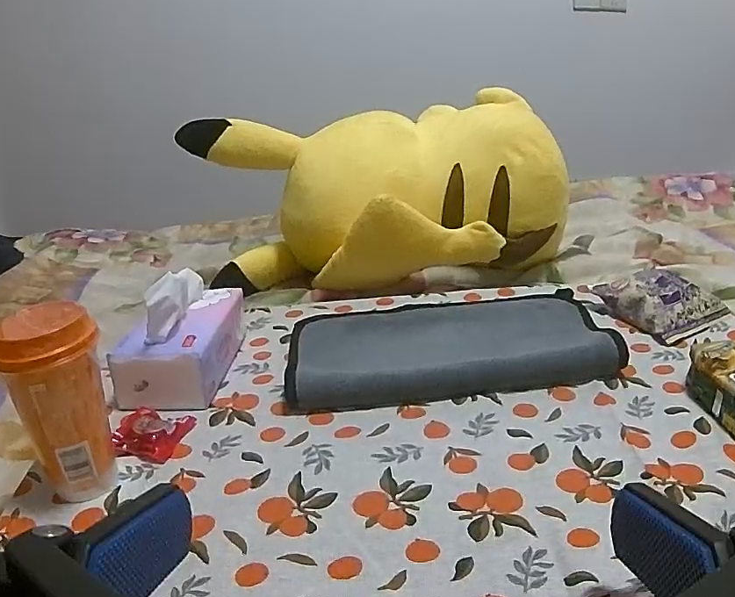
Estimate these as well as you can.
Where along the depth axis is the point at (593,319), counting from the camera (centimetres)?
64.1 centimetres.

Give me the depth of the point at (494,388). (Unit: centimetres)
54.6 centimetres.

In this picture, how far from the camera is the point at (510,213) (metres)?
0.814 metres.

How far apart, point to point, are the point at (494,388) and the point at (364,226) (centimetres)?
28.1 centimetres.

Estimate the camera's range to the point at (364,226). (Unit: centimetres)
74.9 centimetres.

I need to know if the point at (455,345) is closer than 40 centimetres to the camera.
No.

